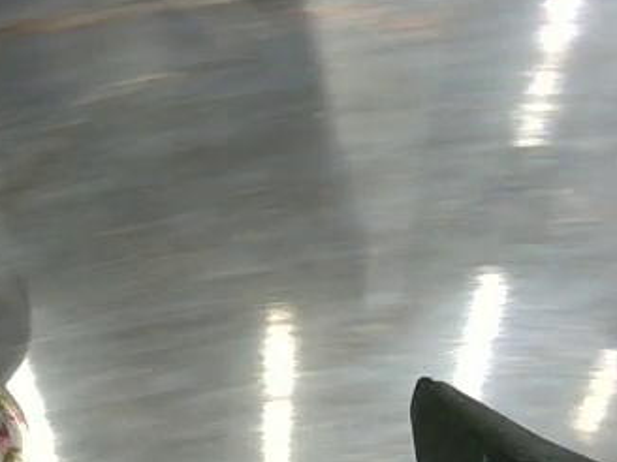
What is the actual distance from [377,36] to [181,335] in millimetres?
70

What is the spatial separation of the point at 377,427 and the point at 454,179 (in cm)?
7.1

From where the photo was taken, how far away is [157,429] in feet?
0.543

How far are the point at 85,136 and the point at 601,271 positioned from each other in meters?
0.123

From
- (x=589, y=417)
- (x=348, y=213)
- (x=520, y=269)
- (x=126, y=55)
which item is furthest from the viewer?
(x=589, y=417)

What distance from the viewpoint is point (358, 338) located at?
169 millimetres

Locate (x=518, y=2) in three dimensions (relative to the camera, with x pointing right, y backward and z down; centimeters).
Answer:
(3.5, -13.6, -3.9)

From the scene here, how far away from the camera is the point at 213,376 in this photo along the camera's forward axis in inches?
6.36

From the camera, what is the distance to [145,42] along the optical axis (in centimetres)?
11.7

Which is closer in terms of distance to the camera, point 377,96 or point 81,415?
point 377,96

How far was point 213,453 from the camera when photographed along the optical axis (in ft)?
0.577

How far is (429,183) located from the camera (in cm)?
15.1

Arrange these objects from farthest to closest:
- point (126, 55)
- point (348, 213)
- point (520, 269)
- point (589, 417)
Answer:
point (589, 417), point (520, 269), point (348, 213), point (126, 55)

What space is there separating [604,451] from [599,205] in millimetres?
100

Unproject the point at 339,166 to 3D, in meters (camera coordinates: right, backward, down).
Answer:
(0.005, -0.142, -0.012)

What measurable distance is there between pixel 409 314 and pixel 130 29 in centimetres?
8.9

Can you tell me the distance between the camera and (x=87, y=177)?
0.128 metres

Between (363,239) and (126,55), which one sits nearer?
(126,55)

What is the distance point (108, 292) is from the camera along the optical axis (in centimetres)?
14.2

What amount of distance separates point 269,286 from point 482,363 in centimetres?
6.5

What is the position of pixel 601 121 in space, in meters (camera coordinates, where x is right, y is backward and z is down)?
(0.057, -0.157, -0.021)

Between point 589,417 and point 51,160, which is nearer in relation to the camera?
point 51,160

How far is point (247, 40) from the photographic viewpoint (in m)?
0.124
